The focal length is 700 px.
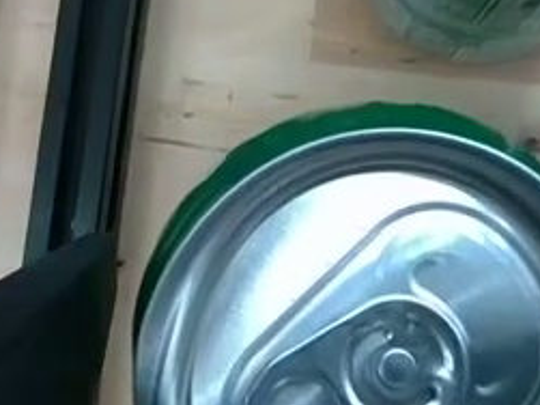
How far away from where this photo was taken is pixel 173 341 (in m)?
0.08

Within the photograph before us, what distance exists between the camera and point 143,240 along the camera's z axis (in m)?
0.20

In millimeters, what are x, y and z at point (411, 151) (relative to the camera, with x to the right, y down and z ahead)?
(17, -6, 82)

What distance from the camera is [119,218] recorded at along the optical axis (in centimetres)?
20.1

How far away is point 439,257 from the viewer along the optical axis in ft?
0.26

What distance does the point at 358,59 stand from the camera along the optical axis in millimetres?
198

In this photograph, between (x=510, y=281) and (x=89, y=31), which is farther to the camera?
(x=89, y=31)

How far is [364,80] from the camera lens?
19.7 cm

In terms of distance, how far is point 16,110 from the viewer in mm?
208

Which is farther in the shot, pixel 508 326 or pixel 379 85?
pixel 379 85

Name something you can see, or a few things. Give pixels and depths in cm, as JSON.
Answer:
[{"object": "green can", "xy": [386, 332], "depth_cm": 7.8}]

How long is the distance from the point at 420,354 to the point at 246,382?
1.9 centimetres

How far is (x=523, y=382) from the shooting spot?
0.08 metres

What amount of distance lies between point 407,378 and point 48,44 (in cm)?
16.7

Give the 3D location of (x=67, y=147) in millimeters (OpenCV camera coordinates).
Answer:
(-56, -15, 191)

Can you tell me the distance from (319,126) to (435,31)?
0.330 ft

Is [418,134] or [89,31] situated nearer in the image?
[418,134]

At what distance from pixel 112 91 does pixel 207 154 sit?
0.03 meters
